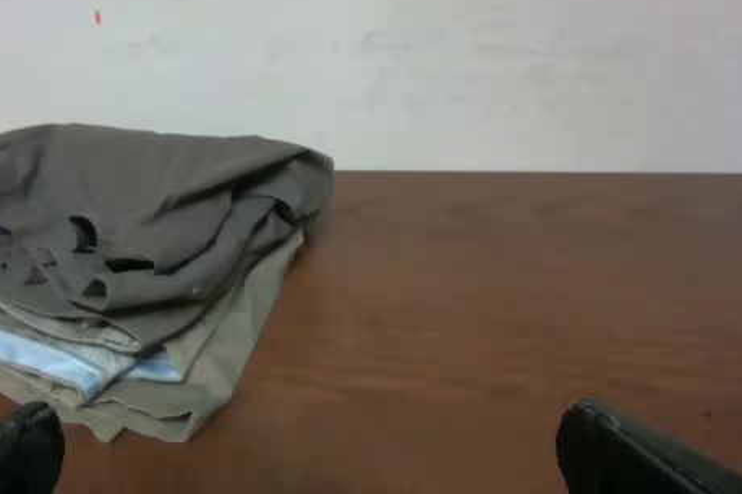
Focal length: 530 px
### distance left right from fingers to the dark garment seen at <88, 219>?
That's 5.0 in left.

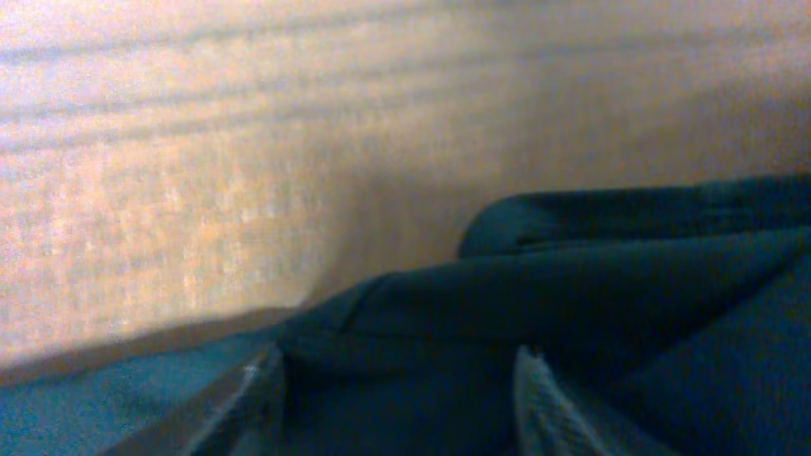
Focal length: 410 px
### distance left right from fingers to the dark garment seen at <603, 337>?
That's 1.8 in right.

